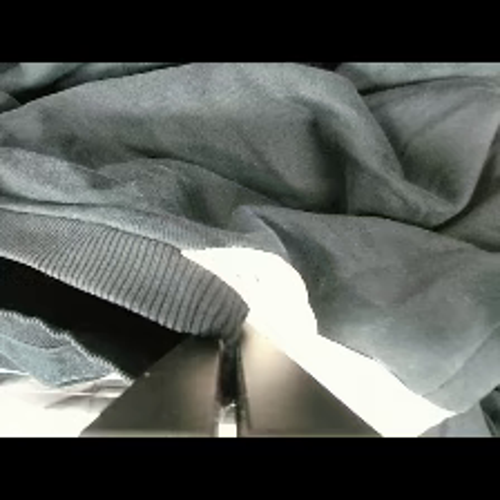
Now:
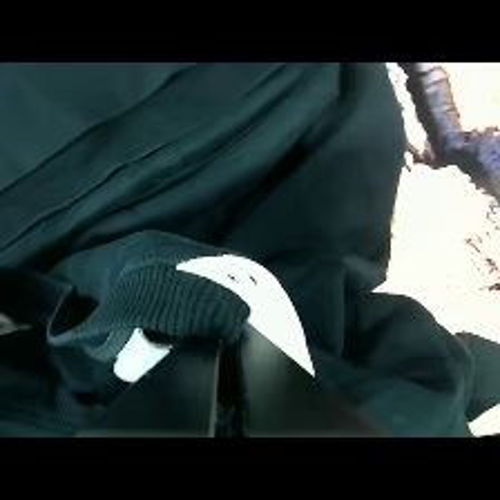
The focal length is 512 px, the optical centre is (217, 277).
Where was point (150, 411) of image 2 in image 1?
on the gripper
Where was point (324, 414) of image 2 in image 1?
on the gripper
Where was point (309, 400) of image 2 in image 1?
on the gripper
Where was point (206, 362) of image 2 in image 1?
on the gripper
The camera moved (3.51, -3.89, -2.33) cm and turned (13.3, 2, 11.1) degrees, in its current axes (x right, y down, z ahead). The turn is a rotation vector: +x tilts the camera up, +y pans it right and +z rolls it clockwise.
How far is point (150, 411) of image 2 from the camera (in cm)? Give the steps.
Same point in image 1: it moves with the camera, so can't triangulate
Depth by eye ≈ 10.1 cm
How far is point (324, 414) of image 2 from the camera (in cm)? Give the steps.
Same point in image 1: it moves with the camera, so can't triangulate
Depth by eye ≈ 10.2 cm
